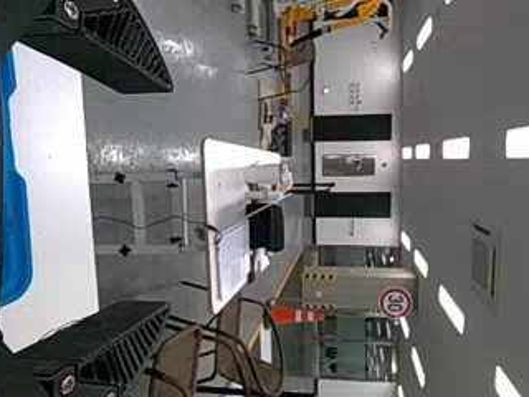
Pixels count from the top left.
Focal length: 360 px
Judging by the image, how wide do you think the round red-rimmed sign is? 0.45 m
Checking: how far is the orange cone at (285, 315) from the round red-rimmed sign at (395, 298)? 1.53 m
